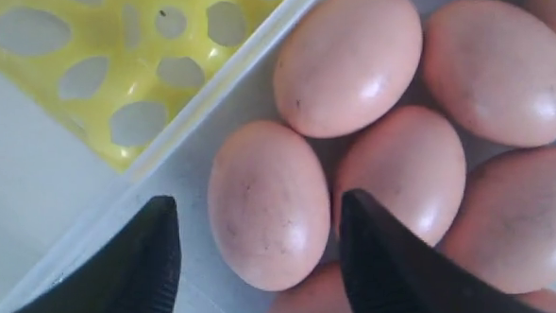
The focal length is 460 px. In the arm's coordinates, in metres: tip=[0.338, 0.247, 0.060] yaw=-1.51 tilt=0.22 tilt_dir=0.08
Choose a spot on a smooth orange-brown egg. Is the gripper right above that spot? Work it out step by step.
Smooth orange-brown egg: at (500, 238)
Going straight down, the gripper lands at: (256, 191)
Offset right in the picture ≈ 0.079 m
Offset up in the picture ≈ -0.015 m
Picture right, in the arm's axes = (cos(yaw), sin(yaw)) = (cos(-1.51), sin(-1.51)) = (0.061, -0.998)
Picture up, in the arm's axes = (-sin(yaw), cos(yaw)) = (0.998, 0.061)
Move = offset right · picture right + offset up · picture up = 0.079 · (0.061, -0.998) + (-0.015) · (0.998, 0.061) = (-0.010, -0.080) m
New position = tip + move = (0.338, 0.247) + (-0.010, -0.080) = (0.328, 0.167) m
Length of the move = √((-0.010)² + (-0.080)²) = 0.081 m
Lined up (within 0.02 m)? 0.081 ≥ 0.02, so no
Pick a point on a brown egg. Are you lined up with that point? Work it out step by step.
Brown egg: at (408, 161)
Going straight down, the gripper lands at: (256, 191)
Offset right in the picture ≈ 0.049 m
Offset up in the picture ≈ 0.009 m
Picture right, in the arm's axes = (cos(yaw), sin(yaw)) = (cos(-1.51), sin(-1.51)) = (0.061, -0.998)
Picture up, in the arm's axes = (-sin(yaw), cos(yaw)) = (0.998, 0.061)
Move = offset right · picture right + offset up · picture up = 0.049 · (0.061, -0.998) + 0.009 · (0.998, 0.061) = (0.012, -0.048) m
New position = tip + move = (0.338, 0.247) + (0.012, -0.048) = (0.350, 0.199) m
Length of the move = √(0.012² + (-0.048)²) = 0.049 m
Lined up (within 0.02 m)? 0.049 ≥ 0.02, so no
